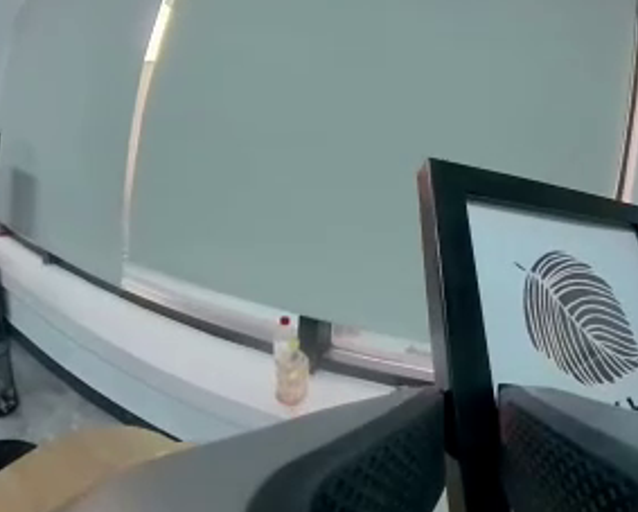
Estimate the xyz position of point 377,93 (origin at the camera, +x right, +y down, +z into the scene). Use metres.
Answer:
(0.175, -0.573, 1.138)

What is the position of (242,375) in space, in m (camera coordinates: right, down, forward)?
(-0.300, 0.440, 1.352)

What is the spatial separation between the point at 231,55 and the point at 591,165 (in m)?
1.496

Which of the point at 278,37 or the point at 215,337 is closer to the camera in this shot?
the point at 278,37

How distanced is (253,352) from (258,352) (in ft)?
0.061

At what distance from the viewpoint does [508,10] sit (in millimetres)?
888

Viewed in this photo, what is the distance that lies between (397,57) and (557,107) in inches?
23.63

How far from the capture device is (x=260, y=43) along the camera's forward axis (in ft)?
4.360

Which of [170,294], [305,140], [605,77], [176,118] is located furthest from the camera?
[170,294]

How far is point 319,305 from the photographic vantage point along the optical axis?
1.337 metres

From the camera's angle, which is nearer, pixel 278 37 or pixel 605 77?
pixel 605 77

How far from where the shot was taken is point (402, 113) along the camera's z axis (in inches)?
43.60

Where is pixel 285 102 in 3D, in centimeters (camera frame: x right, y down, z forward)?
(-15.6, -57.4, 130.1)

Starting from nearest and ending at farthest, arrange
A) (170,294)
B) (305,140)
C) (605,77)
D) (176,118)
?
(605,77)
(305,140)
(176,118)
(170,294)

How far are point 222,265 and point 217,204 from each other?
0.800 ft

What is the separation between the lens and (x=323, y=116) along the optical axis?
4.059 ft

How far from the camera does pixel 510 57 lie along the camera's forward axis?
0.912 meters

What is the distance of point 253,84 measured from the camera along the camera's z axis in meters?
1.356

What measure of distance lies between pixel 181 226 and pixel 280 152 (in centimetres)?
58.0

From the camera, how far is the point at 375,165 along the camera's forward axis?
1172 millimetres

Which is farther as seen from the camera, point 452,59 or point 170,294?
point 170,294

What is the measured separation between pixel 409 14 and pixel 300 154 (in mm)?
654

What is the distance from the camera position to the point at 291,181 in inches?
51.97
